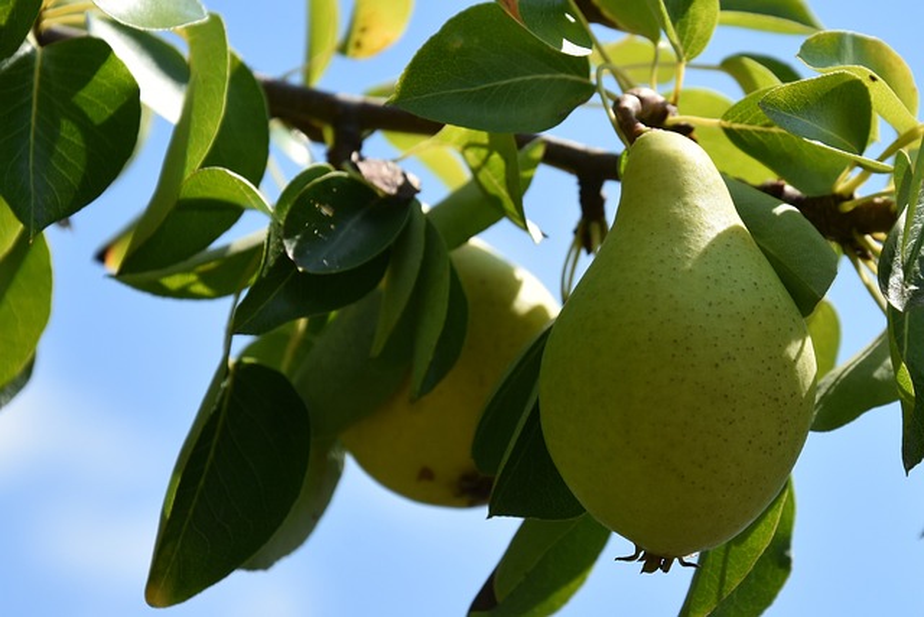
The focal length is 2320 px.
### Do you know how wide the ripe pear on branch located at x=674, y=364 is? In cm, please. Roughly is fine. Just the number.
6

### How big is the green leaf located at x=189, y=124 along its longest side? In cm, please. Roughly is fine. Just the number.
7

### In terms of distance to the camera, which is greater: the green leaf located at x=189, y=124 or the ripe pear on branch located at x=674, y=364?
green leaf

